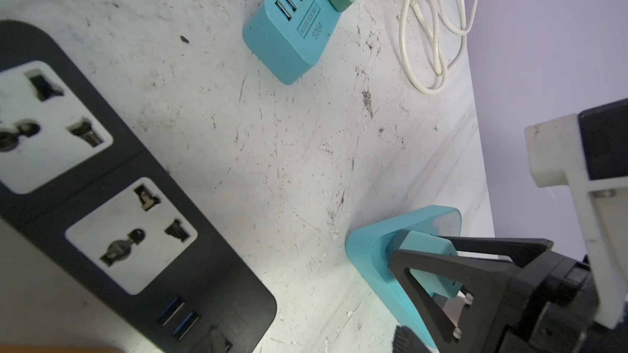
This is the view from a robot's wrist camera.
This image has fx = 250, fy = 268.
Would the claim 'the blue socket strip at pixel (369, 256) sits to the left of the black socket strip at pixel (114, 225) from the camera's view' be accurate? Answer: No
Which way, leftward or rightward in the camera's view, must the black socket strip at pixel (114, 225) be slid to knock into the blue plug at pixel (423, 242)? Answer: Rightward
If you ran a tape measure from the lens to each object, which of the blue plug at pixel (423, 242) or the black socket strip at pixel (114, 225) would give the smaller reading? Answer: The black socket strip
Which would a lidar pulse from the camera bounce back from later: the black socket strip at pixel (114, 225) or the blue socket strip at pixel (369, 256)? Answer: The blue socket strip
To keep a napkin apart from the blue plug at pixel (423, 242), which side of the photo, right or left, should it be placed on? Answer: Left
